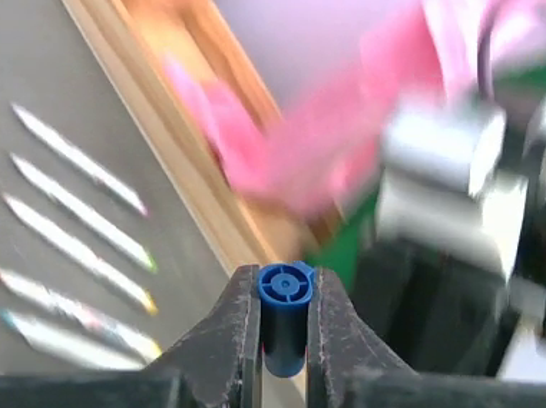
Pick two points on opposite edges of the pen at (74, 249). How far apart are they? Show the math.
True size ≈ 13.5 cm
Edges: (4, 199), (155, 306)
Apparent size = √((155 - 4)² + (306 - 199)²) = 185 px
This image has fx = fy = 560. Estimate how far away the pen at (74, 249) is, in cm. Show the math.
Depth = focal length · true size / apparent size = 560 · 13.5 / 185 = 40.9 cm
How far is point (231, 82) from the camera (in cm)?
75.3
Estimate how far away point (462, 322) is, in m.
0.21
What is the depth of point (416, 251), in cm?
22.2
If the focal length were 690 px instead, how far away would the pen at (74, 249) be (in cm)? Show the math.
Depth = focal length · true size / apparent size = 690 · 13.5 / 185 = 50.4 cm
